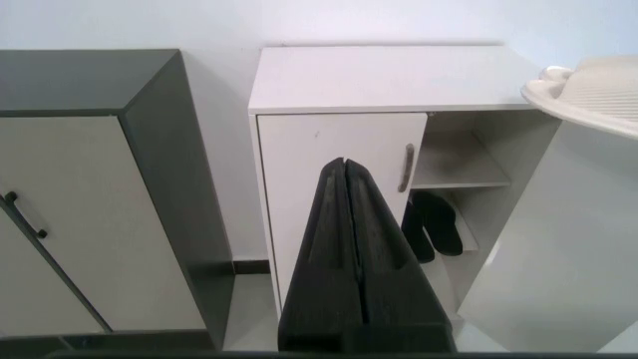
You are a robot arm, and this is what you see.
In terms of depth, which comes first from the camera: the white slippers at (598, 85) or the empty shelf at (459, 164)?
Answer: the white slippers
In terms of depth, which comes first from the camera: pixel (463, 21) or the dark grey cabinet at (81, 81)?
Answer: the dark grey cabinet at (81, 81)
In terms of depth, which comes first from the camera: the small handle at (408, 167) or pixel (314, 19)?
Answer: the small handle at (408, 167)
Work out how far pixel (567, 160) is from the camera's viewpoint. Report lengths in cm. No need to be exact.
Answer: 52 centimeters
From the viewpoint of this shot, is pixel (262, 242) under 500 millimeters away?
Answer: no
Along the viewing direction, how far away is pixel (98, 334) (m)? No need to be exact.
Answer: 0.80 meters
